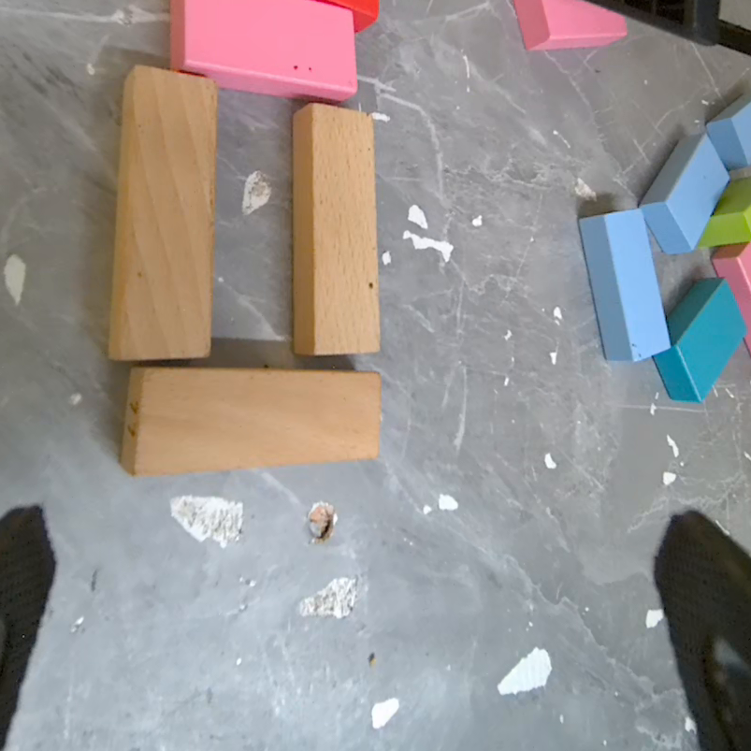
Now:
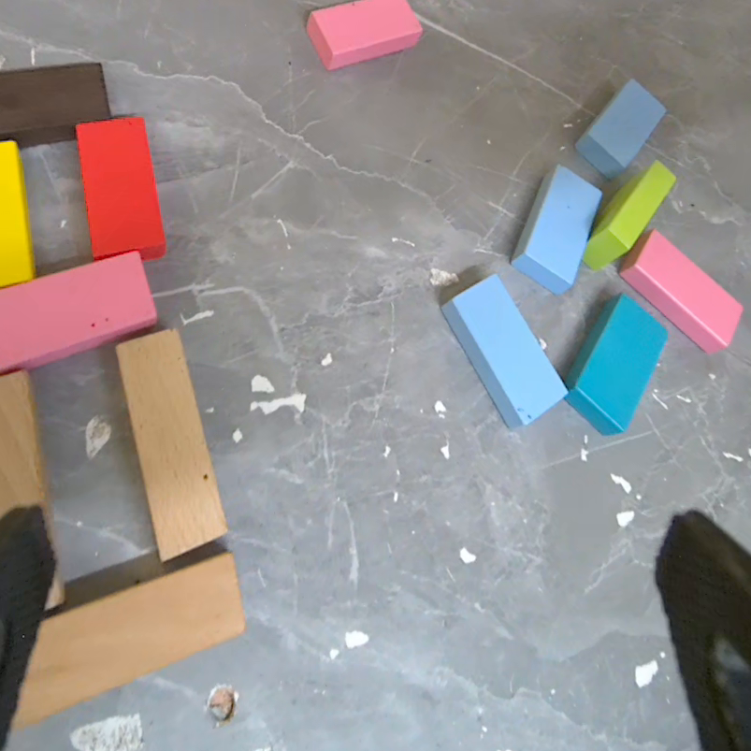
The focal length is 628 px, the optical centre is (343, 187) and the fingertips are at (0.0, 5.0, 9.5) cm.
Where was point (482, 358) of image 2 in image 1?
[612, 283]
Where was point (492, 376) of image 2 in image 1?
[615, 303]
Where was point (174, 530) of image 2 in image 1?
[331, 327]
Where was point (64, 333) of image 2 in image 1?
[262, 61]
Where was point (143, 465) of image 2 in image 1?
[313, 245]
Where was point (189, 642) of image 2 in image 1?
[320, 448]
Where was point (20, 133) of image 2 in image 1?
out of view
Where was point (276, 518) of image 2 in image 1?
[404, 357]
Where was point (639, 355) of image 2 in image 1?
[724, 339]
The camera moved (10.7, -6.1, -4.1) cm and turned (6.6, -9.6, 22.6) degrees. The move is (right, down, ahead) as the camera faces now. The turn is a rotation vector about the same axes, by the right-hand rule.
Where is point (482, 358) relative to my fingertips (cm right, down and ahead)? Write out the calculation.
Same point in image 1: (612, 283)
Lens distortion: small
With the camera's turn undone = (612, 283) rotated by (-6.6, 9.6, -22.6) degrees = (784, 223)
Parallax in x = 784 - 482 = 302 px
Pixels from centre = 784 - 343 = 441 px
Depth = (focal length * move right - pixels from centre * move ahead) / parallax = (628 * 10.7 - 441 * (-4.1)) / 302 = (6719.6 - (-1808.1)) / 302 = 8527.7 / 302 = 28.2 cm
Right of the camera: about 6.2 cm
Down from the camera: about 7.2 cm
Offset = (right, down, depth) - fingertips = (6.2, 7.2, 28.2) - (0.0, 5.0, 9.5) = (6.2, 2.2, 18.7) cm
Between the fingers? no
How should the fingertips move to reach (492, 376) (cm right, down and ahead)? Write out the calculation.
Same point in image 1: (615, 303)
Lens distortion: small
With the camera's turn undone = (615, 303) rotated by (-6.6, 9.6, -22.6) degrees = (798, 243)
Parallax in x = 798 - 492 = 306 px
Pixels from centre = 798 - 343 = 455 px
Depth = (focal length * move right - pixels from centre * move ahead) / parallax = (628 * 10.7 - 455 * (-4.1)) / 306 = (6719.6 - (-1865.5)) / 306 = 8585.1 / 306 = 28.1 cm
Right of the camera: about 6.6 cm
Down from the camera: about 7.9 cm
Offset = (right, down, depth) - fingertips = (6.6, 7.9, 28.1) - (0.0, 5.0, 9.5) = (6.6, 2.9, 18.6) cm
Between the fingers? no
